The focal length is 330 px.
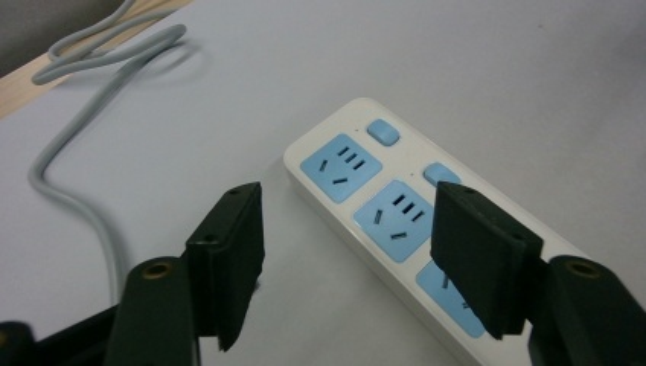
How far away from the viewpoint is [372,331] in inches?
6.63

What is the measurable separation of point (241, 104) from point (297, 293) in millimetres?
150

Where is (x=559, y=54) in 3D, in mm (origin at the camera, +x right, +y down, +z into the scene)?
(183, -100, 253)

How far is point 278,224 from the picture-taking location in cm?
20.2

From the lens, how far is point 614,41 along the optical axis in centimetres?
25.4

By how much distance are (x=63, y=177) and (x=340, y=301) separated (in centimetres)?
21.5

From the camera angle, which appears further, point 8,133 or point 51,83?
point 51,83

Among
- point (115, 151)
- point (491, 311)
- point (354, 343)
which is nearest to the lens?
point (491, 311)

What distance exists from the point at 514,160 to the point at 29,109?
376 millimetres

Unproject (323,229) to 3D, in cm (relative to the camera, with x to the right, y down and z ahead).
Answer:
(0.0, 2.8, 19.8)

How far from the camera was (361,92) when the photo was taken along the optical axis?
25.0cm

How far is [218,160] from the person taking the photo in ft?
0.755

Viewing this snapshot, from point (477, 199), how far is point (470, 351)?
0.266 feet

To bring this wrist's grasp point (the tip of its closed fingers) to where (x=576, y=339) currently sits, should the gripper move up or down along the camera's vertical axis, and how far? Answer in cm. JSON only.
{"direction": "down", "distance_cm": 1.8}

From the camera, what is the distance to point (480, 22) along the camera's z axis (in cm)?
28.0

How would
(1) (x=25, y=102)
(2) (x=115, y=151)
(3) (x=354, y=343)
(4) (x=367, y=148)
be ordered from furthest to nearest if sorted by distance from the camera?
(1) (x=25, y=102) > (2) (x=115, y=151) > (4) (x=367, y=148) > (3) (x=354, y=343)

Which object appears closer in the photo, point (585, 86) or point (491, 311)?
point (491, 311)

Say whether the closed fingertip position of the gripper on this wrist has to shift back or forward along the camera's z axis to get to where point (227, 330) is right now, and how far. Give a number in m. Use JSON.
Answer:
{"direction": "back", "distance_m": 0.040}

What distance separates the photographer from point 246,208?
3.39 inches

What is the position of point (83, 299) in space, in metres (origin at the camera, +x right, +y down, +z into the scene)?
(-0.140, 0.068, 0.191)

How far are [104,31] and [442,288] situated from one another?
397mm

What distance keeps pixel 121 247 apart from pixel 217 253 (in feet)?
0.564

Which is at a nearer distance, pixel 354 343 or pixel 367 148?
pixel 354 343

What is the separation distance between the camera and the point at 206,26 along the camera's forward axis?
0.307 meters

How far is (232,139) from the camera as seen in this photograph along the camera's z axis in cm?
23.8

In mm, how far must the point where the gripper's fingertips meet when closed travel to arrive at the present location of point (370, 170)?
70

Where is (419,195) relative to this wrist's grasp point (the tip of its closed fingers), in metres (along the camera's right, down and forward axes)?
(0.040, -0.001, 0.057)
